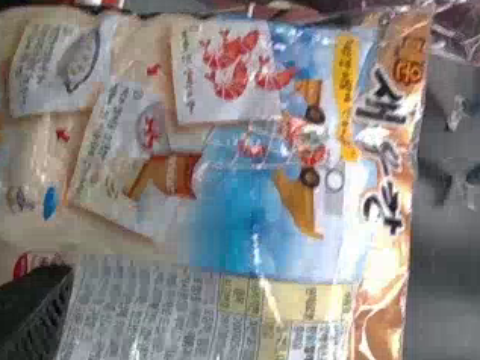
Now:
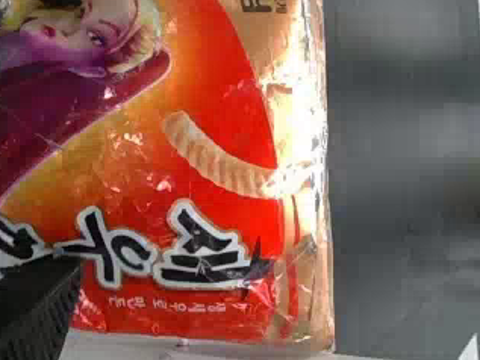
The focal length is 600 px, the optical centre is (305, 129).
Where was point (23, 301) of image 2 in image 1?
on the gripper
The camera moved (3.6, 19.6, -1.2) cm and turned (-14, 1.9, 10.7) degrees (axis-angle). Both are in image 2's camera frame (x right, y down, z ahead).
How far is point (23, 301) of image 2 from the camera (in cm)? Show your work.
Match in image 1: it moves with the camera, so can't triangulate
Depth by eye ≈ 13.9 cm
